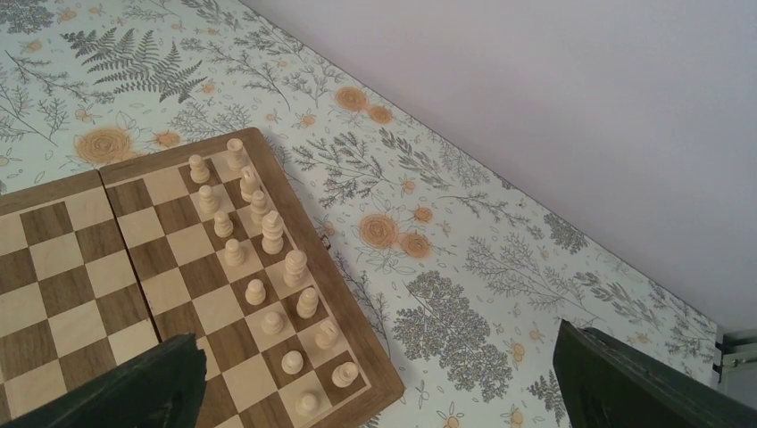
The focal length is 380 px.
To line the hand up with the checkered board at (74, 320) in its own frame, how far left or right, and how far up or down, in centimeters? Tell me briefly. Move the gripper 22.5 cm left and 11.2 cm down.
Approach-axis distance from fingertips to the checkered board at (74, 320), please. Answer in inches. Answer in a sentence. The forward distance from the fingertips along the gripper's pointing direction to the checkered board at (74, 320) is 5.4 in.
